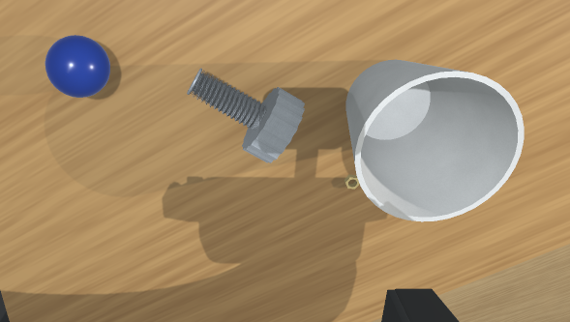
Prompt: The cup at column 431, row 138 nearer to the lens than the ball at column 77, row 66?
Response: no

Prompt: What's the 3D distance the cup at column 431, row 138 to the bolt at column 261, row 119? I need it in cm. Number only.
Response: 12

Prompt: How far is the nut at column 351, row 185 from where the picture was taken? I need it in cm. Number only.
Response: 34

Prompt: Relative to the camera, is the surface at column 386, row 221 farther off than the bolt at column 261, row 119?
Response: yes

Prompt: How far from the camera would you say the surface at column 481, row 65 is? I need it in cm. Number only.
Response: 31

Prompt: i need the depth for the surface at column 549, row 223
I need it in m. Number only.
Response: 0.37

